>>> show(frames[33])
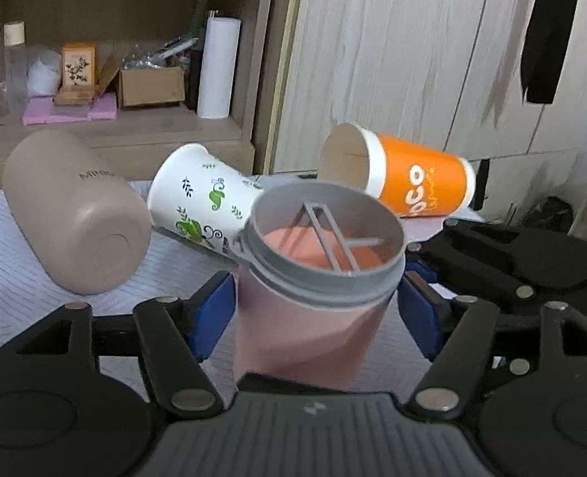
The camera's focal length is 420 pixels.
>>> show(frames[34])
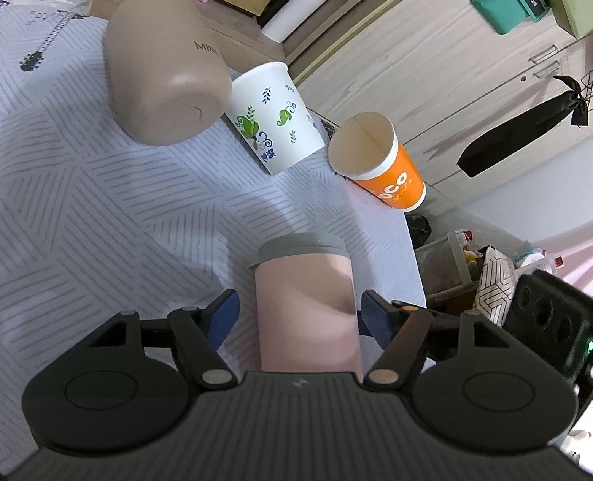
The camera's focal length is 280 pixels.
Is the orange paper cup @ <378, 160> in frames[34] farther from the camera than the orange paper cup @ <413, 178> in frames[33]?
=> No
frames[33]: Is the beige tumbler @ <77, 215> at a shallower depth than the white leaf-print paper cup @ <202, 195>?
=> Yes
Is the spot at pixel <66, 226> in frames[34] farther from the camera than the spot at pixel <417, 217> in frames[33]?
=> No
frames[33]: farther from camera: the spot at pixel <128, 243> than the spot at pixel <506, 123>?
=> No
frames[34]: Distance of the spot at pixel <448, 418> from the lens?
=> Around 1.7 in
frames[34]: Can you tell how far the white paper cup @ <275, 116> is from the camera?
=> Around 7.7 in
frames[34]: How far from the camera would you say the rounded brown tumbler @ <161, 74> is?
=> Around 4.6 in
